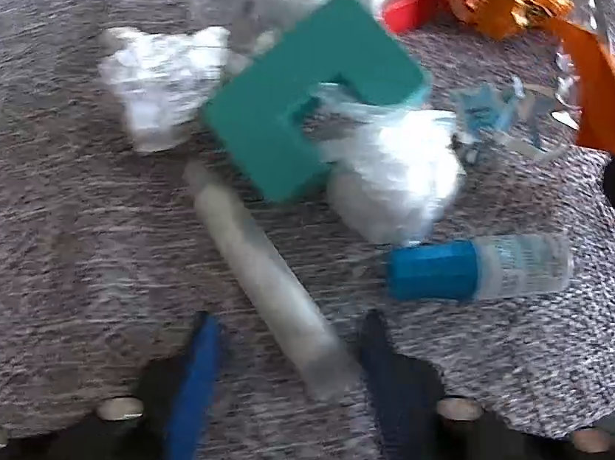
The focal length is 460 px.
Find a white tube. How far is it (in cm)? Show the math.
Pixel: (262, 274)
Opposite edges: (244, 294), (288, 266)
Size in the image = sqrt((288 - 244)**2 + (294 - 266)**2) = 52 px
Physical size ~ 1.5 cm
Distance = focal length * physical size / size in the image = 460 * 1.5 / 52 = 13.3 cm
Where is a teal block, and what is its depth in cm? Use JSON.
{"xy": [269, 114], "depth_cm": 13.0}
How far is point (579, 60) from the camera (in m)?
0.128
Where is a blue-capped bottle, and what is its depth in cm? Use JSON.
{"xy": [476, 263], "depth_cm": 12.1}
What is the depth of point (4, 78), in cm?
18.2
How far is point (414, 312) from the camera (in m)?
0.130
